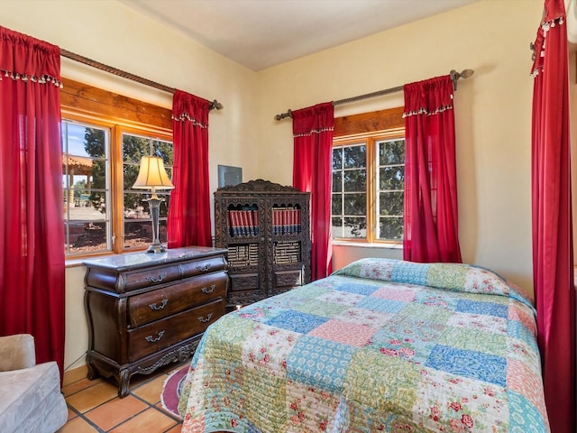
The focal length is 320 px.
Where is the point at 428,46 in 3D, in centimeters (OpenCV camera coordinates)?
(126, -152, 284)

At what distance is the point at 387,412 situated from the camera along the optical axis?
1.08 meters

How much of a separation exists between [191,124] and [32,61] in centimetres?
123

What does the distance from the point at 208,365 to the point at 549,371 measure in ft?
5.36

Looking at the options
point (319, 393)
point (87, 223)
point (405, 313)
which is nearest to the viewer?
point (319, 393)

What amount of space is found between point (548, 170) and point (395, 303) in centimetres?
105

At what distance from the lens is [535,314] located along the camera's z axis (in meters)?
1.86

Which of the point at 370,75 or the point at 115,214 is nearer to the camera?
the point at 115,214

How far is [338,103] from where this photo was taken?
10.7 feet

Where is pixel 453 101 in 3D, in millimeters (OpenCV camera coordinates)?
(1423, -989, 2729)

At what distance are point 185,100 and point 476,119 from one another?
2569mm

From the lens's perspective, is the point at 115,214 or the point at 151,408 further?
the point at 115,214

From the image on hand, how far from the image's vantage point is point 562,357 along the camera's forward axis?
4.85 feet

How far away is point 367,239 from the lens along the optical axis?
10.7 ft

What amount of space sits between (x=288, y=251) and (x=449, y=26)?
8.24 feet

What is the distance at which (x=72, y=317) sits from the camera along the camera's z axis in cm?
232

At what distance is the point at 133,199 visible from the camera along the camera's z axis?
2811 millimetres

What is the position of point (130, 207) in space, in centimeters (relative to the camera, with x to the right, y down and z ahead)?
(-139, -8, 279)

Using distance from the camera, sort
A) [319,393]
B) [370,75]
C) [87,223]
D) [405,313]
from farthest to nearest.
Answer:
[370,75] → [87,223] → [405,313] → [319,393]

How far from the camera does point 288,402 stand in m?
1.32

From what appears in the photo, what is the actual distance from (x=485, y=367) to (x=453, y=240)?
1.63 meters

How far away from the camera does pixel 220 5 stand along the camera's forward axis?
2.62 m

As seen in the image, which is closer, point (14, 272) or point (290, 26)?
point (14, 272)
